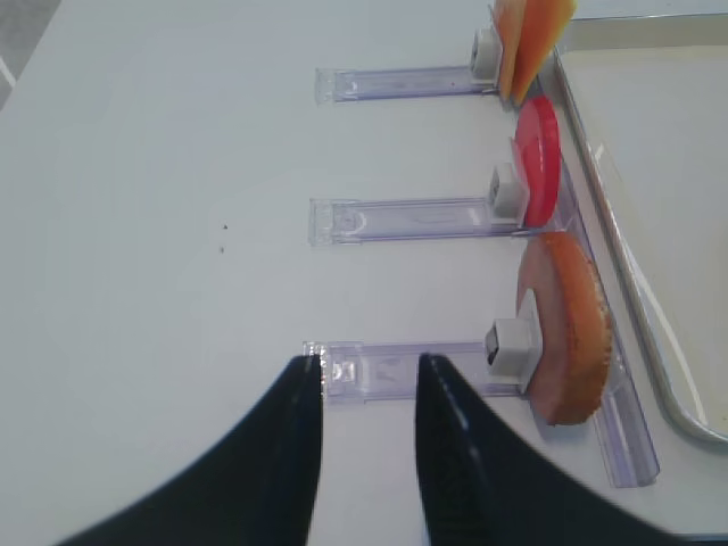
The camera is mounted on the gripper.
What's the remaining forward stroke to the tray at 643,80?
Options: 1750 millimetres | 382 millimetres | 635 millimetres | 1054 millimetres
382 millimetres
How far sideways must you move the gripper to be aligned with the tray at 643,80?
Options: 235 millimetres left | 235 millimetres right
235 millimetres right
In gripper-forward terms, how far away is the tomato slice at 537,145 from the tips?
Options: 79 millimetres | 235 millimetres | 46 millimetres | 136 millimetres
235 millimetres
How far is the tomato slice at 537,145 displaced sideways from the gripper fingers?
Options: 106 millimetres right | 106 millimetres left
106 millimetres right
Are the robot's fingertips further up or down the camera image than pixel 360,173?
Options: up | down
down
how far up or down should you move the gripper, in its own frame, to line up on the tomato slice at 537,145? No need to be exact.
5 millimetres up
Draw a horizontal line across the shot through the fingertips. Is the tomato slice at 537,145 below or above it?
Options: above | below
above
